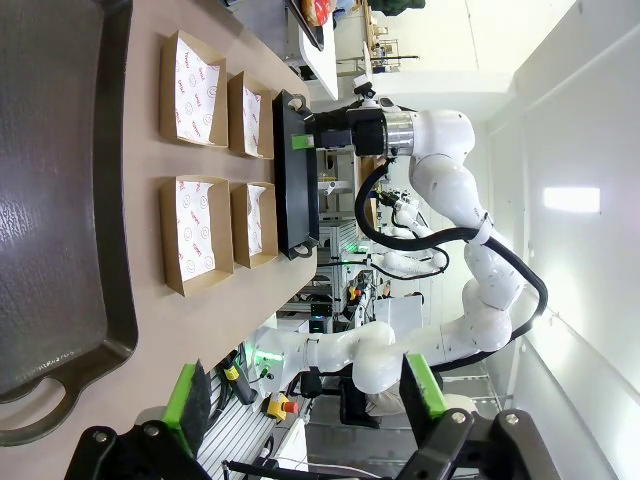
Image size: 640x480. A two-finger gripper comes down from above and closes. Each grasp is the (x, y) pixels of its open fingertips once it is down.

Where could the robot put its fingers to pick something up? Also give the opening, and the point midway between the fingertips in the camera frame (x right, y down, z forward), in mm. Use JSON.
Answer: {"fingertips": [[190, 164], [191, 195]], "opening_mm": 43, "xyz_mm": [-168, -91, 469]}

